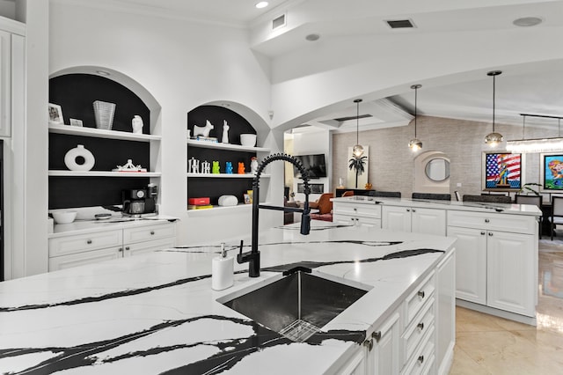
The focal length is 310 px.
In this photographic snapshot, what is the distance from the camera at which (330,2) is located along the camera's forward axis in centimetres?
330

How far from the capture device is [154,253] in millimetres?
1648

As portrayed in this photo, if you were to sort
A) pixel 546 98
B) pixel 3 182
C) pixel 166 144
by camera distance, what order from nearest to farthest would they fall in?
pixel 3 182 < pixel 166 144 < pixel 546 98

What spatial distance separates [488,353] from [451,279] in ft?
3.26

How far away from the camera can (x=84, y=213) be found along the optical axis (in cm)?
316

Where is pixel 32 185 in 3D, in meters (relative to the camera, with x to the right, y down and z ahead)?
(-1.98, -0.02, 2.47)

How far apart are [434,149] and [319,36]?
6539mm

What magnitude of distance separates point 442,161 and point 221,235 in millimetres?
8440

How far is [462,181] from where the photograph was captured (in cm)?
866

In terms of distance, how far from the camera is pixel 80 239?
261cm

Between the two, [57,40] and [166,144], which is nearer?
[57,40]

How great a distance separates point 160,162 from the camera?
350 cm

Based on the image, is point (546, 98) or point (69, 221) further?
point (546, 98)

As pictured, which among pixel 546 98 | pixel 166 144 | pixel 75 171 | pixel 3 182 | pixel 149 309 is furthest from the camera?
pixel 546 98

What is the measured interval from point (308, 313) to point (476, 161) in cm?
880

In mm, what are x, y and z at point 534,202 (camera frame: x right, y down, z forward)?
(5571, 320, 6867)

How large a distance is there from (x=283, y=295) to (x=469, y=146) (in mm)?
8926

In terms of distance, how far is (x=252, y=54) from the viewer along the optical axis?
14.5 feet

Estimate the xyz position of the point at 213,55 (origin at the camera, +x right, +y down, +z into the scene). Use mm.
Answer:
(-869, -1687, 3973)

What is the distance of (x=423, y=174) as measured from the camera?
9945 millimetres

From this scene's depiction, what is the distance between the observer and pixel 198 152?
4.18m

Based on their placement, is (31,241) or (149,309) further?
(31,241)

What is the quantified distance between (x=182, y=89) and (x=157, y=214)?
148 cm
